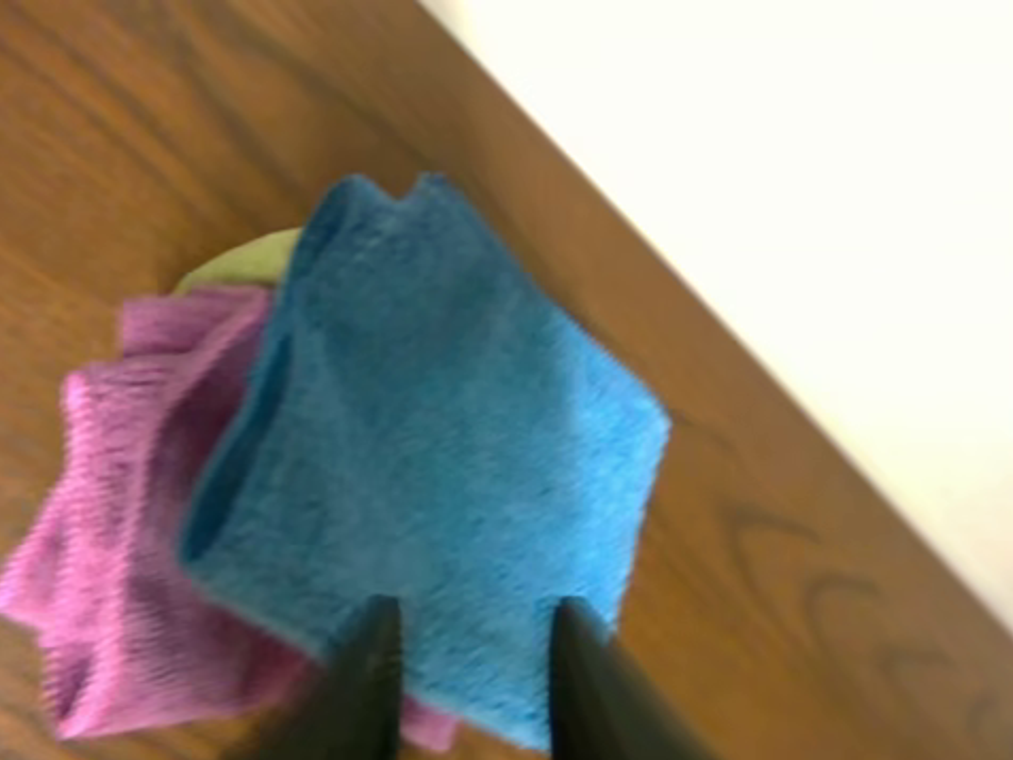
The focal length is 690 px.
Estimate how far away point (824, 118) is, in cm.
32.5
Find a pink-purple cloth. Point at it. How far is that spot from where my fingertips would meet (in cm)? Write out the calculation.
Where the fingertips would meet: pixel (461, 629), depth: about 9.5 cm
Pink-purple cloth: pixel (158, 661), depth: about 17.2 cm
Ahead = object depth - fingertip depth = 17.2 - 9.5 = 7.7 cm
Right of the fingertips: about -7.7 cm
Down from the fingertips: about 3.5 cm
Total distance = sqrt(ahead^2 + right^2 + down^2) = sqrt(7.7^2 + (-7.7)^2 + 3.5^2) = 11.4 cm
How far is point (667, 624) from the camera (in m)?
0.383
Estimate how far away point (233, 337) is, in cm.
17.8
